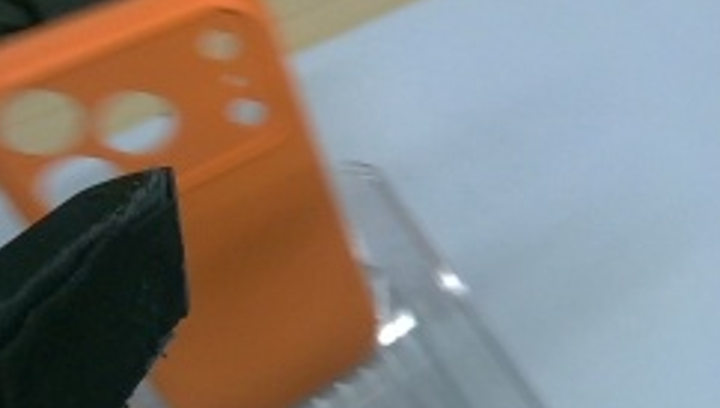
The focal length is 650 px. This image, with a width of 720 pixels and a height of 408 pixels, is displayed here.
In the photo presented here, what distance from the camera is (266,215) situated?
19.8 cm

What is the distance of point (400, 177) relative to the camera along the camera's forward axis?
30.1 centimetres

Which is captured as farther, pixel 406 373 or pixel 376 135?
pixel 376 135

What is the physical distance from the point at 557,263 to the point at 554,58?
0.388 feet

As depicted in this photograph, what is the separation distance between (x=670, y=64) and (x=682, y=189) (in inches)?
3.04

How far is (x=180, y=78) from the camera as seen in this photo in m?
0.163

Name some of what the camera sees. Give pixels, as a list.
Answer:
- orange phone case [191, 221]

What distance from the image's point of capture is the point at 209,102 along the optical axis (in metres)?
0.170

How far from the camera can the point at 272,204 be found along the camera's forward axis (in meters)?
0.197

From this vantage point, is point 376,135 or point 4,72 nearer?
point 4,72

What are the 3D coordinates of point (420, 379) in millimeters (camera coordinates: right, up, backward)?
(24, -68, -255)

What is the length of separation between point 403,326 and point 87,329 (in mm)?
203

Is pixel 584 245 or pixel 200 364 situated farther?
pixel 584 245

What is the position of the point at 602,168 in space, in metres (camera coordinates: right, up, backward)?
(0.114, 0.017, -0.294)

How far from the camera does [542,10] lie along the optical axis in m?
0.345

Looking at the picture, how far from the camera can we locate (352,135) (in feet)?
1.032

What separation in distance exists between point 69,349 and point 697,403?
242 millimetres

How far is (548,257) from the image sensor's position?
27.5 centimetres
